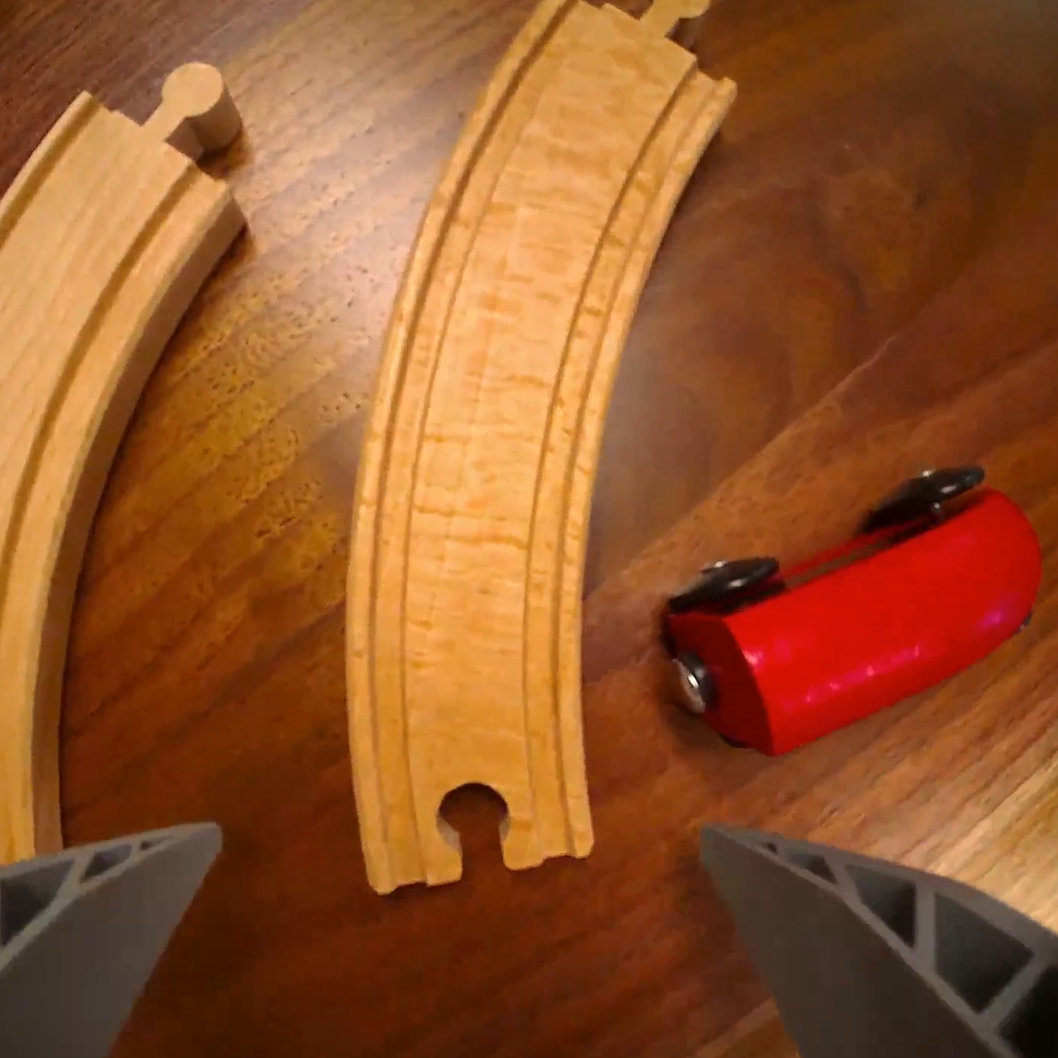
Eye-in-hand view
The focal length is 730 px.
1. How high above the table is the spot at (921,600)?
1.4in
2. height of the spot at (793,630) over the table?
1.5in
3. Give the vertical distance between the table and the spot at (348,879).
0.0in
